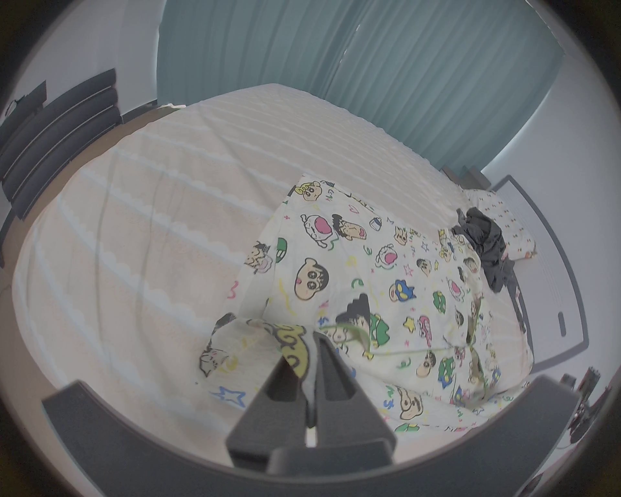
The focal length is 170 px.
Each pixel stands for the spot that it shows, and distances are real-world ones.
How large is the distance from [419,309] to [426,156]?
1628 millimetres

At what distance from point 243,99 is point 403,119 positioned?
4.041 ft

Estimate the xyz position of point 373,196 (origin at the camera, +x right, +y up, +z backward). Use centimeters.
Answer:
(14.5, 11.8, -36.0)

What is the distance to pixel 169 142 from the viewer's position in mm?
239

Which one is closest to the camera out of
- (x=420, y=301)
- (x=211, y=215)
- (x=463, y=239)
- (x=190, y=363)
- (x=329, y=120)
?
(x=190, y=363)

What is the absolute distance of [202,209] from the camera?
7.62 inches

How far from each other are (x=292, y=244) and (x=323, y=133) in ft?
1.51

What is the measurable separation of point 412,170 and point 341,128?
14.40 inches

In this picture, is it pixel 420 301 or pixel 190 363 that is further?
pixel 420 301

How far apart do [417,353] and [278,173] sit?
0.36 metres

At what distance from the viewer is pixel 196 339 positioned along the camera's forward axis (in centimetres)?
12.2

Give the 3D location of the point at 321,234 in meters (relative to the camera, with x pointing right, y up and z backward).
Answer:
(0.016, 0.018, -0.226)

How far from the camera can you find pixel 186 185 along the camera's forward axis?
0.20 m

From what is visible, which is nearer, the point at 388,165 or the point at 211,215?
the point at 211,215

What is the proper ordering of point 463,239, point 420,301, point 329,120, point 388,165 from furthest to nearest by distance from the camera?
point 329,120, point 388,165, point 463,239, point 420,301

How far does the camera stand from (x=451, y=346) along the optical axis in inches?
7.88

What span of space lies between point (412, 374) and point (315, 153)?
0.46m

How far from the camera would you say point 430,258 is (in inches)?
12.52

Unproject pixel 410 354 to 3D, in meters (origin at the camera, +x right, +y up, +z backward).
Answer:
(0.129, -0.136, -0.171)

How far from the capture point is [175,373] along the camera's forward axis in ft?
0.32

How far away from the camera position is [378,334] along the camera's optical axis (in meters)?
0.17

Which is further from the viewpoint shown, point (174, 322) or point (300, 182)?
point (300, 182)

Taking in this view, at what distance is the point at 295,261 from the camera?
7.63 inches
